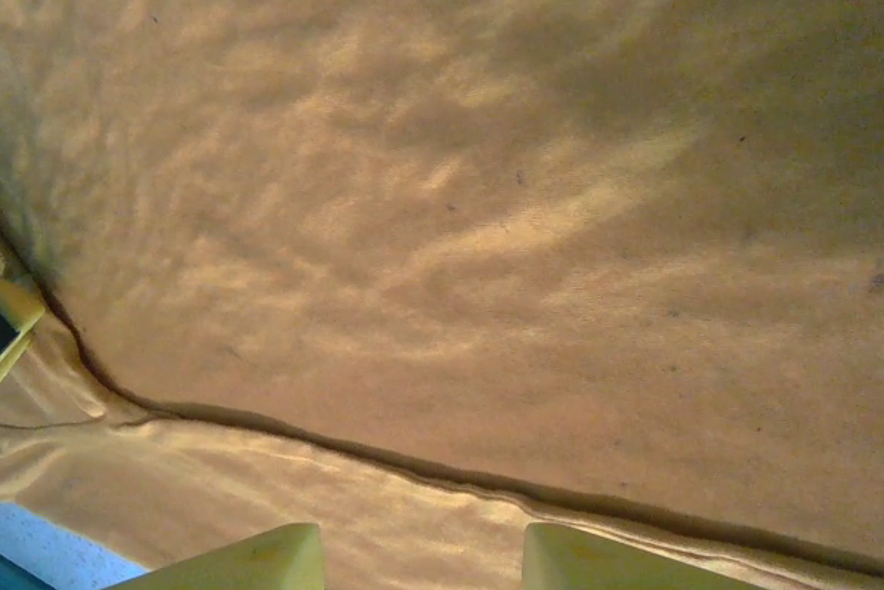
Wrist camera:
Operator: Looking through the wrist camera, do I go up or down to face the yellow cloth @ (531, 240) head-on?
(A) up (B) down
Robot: (A)
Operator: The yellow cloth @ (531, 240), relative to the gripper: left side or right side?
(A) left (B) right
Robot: (B)
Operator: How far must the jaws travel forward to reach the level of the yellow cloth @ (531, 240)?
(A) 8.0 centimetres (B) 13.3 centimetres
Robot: (A)
